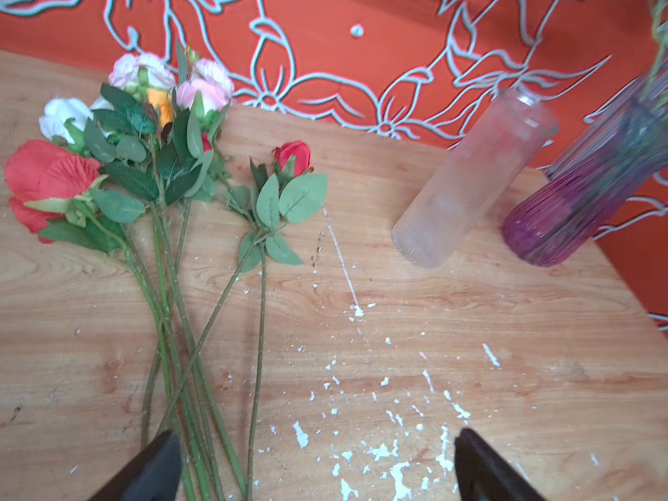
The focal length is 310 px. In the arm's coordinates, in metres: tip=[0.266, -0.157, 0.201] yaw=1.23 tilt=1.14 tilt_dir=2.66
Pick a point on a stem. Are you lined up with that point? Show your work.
Stem: pixel (253, 422)
Where the gripper would land, going straight down: (240, 495)
Gap right in the image: about 0.003 m
Gap up in the image: about 0.046 m
Image right, in the arm's axes = (cos(yaw), sin(yaw)) = (cos(1.23), sin(1.23)) = (0.334, 0.942)
Image up, in the arm's axes = (-sin(yaw), cos(yaw)) = (-0.942, 0.334)
Move = gap right * image right + gap up * image up = 0.003 * (0.334, 0.942) + 0.046 * (-0.942, 0.334) = (-0.042, 0.018) m
Target = tip + move = (0.266, -0.157) + (-0.042, 0.018) = (0.224, -0.139) m
Distance to move = sqrt((-0.042)^2 + 0.018^2) = 0.046 m
Lined up (within 0.02 m)? 0.046 >= 0.02, so no
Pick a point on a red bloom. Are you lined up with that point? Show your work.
Red bloom: pixel (46, 172)
Where the gripper would land, going straight down: (240, 495)
Gap right in the image: about -0.208 m
Gap up in the image: about 0.219 m
Image right, in the arm's axes = (cos(yaw), sin(yaw)) = (cos(1.23), sin(1.23)) = (0.334, 0.942)
Image up, in the arm's axes = (-sin(yaw), cos(yaw)) = (-0.942, 0.334)
Move = gap right * image right + gap up * image up = -0.208 * (0.334, 0.942) + 0.219 * (-0.942, 0.334) = (-0.276, -0.123) m
Target = tip + move = (0.266, -0.157) + (-0.276, -0.123) = (-0.010, -0.280) m
Distance to move = sqrt((-0.276)^2 + (-0.123)^2) = 0.302 m
Lined up (within 0.02 m)? 0.302 >= 0.02, so no
